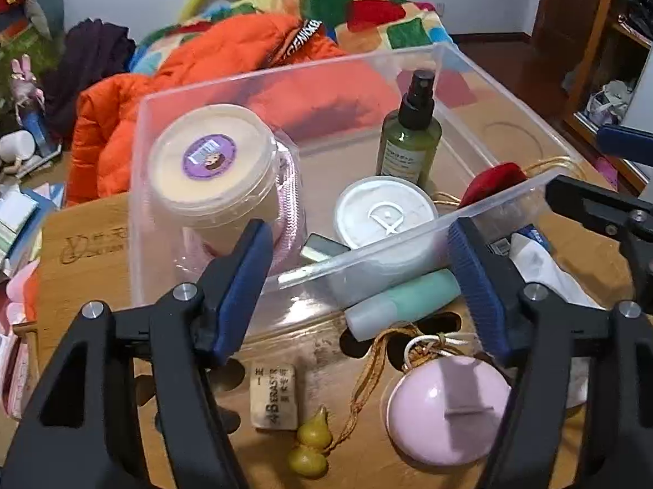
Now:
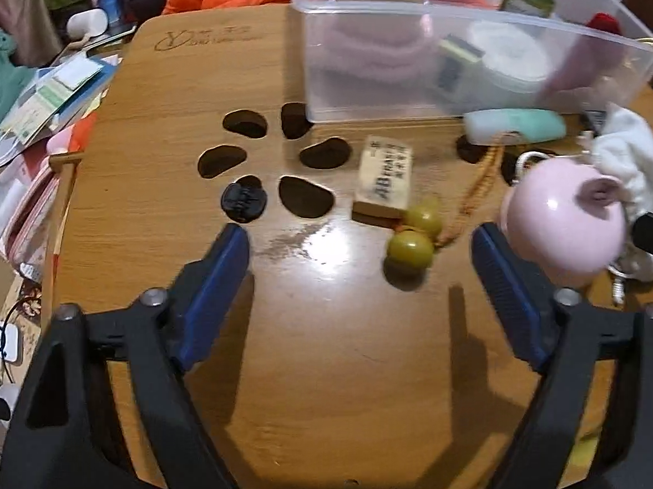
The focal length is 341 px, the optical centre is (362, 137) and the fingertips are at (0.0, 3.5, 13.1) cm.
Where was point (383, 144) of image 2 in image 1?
[266, 371]
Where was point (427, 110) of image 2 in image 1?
[309, 306]
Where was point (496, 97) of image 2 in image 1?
[375, 283]
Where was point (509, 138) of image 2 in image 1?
[392, 328]
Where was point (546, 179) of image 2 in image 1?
[423, 390]
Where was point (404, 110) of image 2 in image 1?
[286, 314]
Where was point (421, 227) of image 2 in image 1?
[310, 444]
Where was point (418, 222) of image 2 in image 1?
[307, 440]
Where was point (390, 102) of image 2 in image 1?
[270, 310]
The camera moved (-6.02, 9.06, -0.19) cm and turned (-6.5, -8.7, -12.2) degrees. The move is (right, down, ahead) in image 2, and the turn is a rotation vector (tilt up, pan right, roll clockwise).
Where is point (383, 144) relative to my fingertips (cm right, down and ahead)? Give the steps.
Same point in image 1: (266, 371)
Lens distortion: too large to triangulate
Estimated depth ≈ 16.4 cm
Right of the camera = (x − centre x) × depth ÷ focal length = (383 − 362) × 16.4 ÷ 341 = 1.0 cm
Down from the camera = (y − centre y) × depth ÷ focal length = (144 − 137) × 16.4 ÷ 341 = 0.3 cm
Offset = (right, down, depth) − fingertips = (1.0, 0.3, 16.4) − (0.0, 3.5, 13.1) = (1.0, -3.2, 3.3) cm
Between the fingers? no
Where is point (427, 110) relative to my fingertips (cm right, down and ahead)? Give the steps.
Same point in image 1: (309, 306)
Lens distortion: too large to triangulate
Estimated depth ≈ 18.8 cm
Right of the camera = (x − centre x) × depth ÷ focal length = (427 − 362) × 18.8 ÷ 341 = 3.6 cm
Down from the camera = (y − centre y) × depth ÷ focal length = (110 − 137) × 18.8 ÷ 341 = -1.5 cm
Offset = (right, down, depth) − fingertips = (3.6, -1.5, 18.8) − (0.0, 3.5, 13.1) = (3.6, -5.0, 5.7) cm
Between the fingers? no
